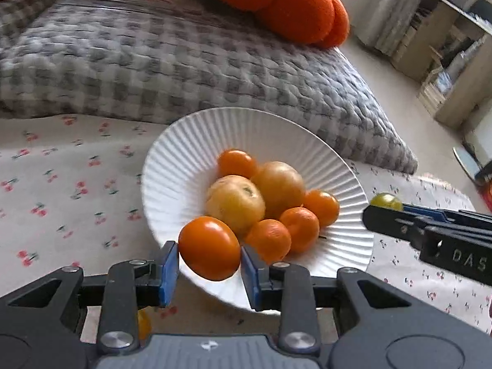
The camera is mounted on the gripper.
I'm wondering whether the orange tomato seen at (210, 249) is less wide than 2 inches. yep
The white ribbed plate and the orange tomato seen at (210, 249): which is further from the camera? the white ribbed plate
